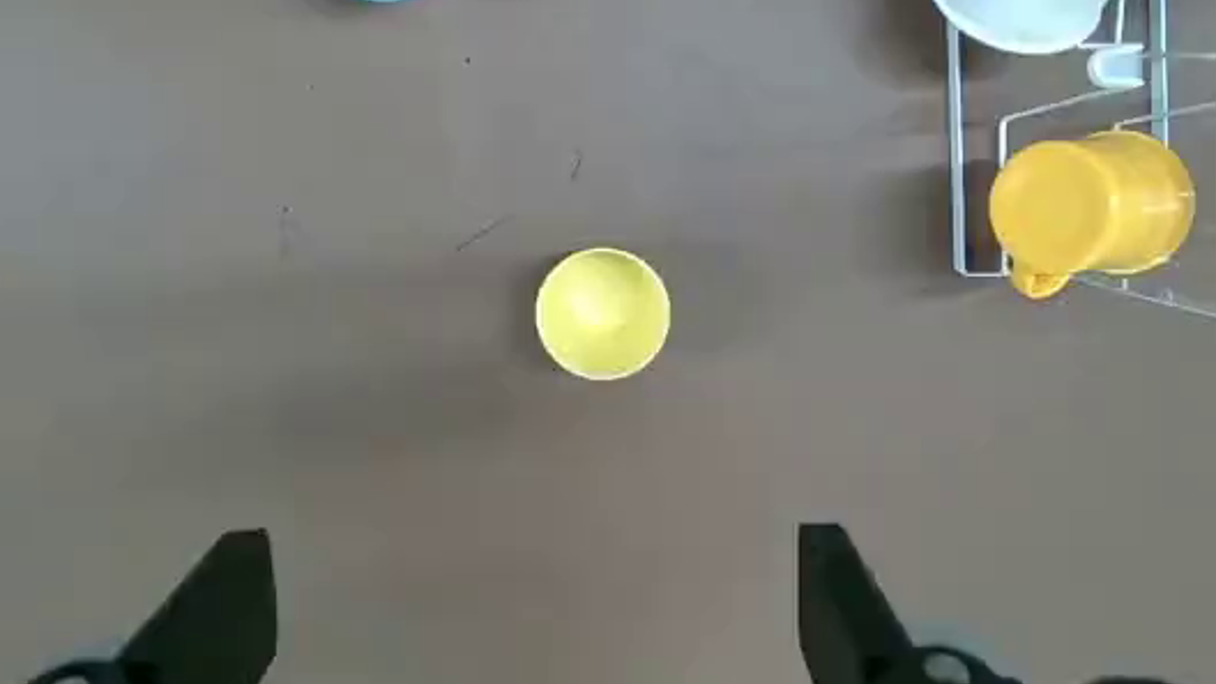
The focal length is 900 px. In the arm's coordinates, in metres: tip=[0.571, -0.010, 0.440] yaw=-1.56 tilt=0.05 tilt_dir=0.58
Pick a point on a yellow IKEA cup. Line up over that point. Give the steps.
Yellow IKEA cup: at (1104, 201)
Where the gripper would land: (597, 259)
Offset right in the picture ≈ 0.241 m
Offset up in the picture ≈ 0.039 m
Picture right, in the arm's axes = (cos(yaw), sin(yaw)) = (cos(-1.56), sin(-1.56)) = (0.011, -1.000)
Picture up, in the arm's axes = (-sin(yaw), cos(yaw)) = (1.000, 0.011)
Move = offset right × picture right + offset up × picture up = 0.241 × (0.011, -1.000) + 0.039 × (1.000, 0.011) = (0.042, -0.241) m
Target = tip + move = (0.571, -0.010) + (0.042, -0.241) = (0.613, -0.251) m
Length of the move = √(0.042² + (-0.241)²) = 0.245 m
Lined up before the move (within 0.02 m)? 0.245 ≥ 0.02, so no
